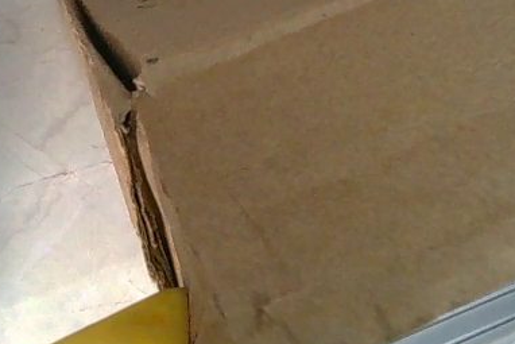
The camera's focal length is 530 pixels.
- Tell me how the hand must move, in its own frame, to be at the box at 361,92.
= 3.5 cm to the right, 3.0 cm up, 3.2 cm forward
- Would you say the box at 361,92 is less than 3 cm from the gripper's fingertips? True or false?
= false
